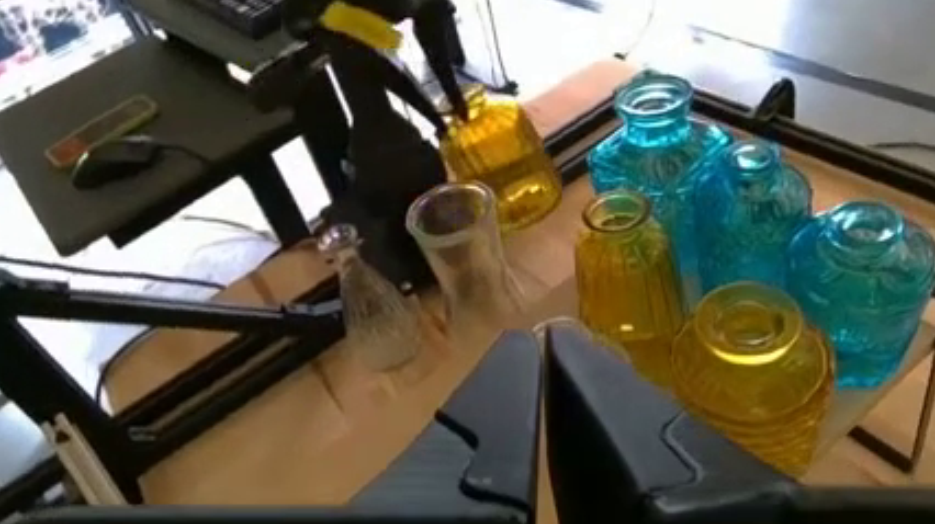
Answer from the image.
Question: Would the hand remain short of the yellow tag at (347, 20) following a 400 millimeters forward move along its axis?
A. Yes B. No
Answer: B

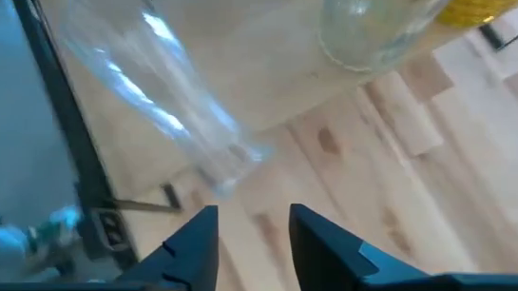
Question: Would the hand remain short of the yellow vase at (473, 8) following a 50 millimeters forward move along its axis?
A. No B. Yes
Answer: B

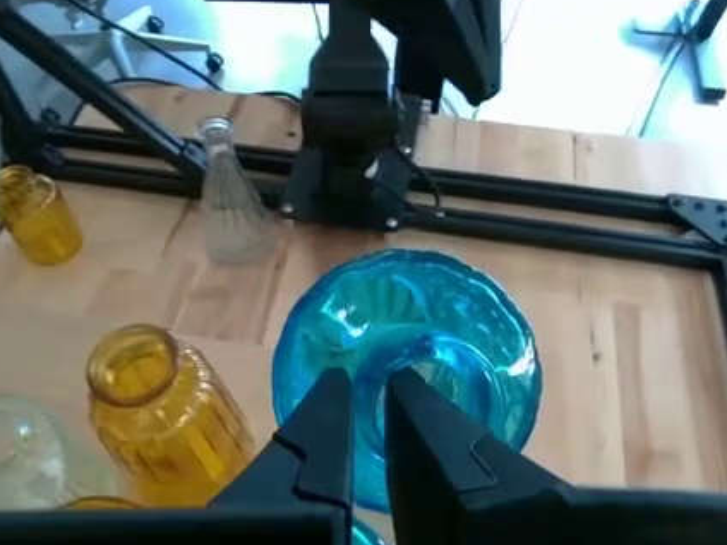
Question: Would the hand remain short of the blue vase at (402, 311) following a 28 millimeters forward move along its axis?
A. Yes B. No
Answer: B

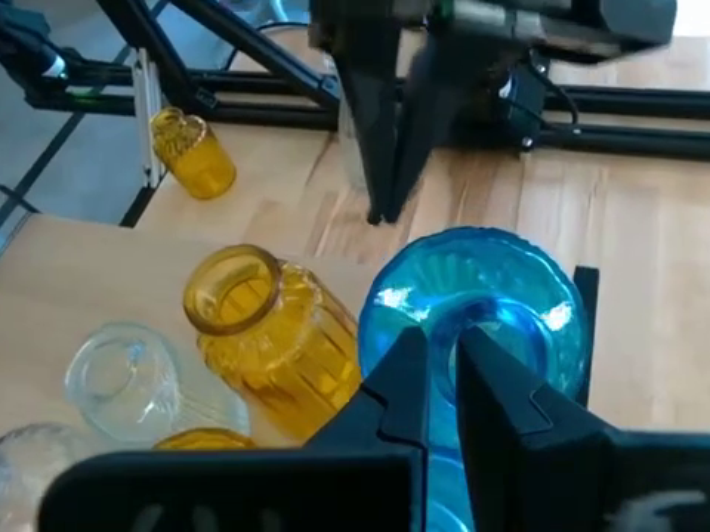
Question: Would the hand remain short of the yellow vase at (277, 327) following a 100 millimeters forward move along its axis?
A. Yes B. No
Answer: B

